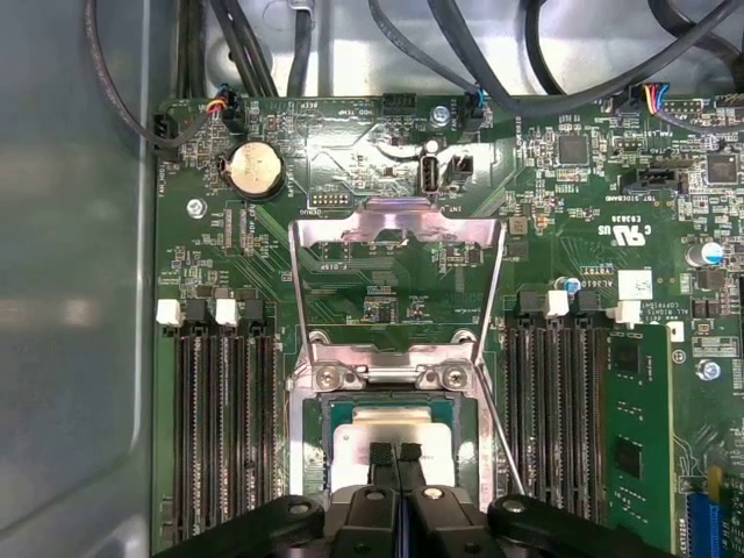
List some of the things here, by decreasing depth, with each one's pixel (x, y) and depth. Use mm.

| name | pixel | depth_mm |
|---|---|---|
| black cable | [302, 38] | 197 |
| black cable | [197, 54] | 195 |
| black cable | [180, 84] | 193 |
| black cable | [245, 33] | 191 |
| black cable | [240, 58] | 191 |
| black cable | [537, 62] | 185 |
| black RAM slot | [265, 363] | 172 |
| black RAM slot | [244, 378] | 171 |
| black RAM slot | [555, 372] | 171 |
| black RAM slot | [183, 505] | 170 |
| black RAM slot | [581, 416] | 170 |
| metal CPU socket bracket | [322, 366] | 169 |
| silver cylindrical capacitor | [706, 254] | 168 |
| green motherboard | [612, 349] | 163 |
| black cable | [681, 123] | 162 |
| black cable | [460, 26] | 132 |

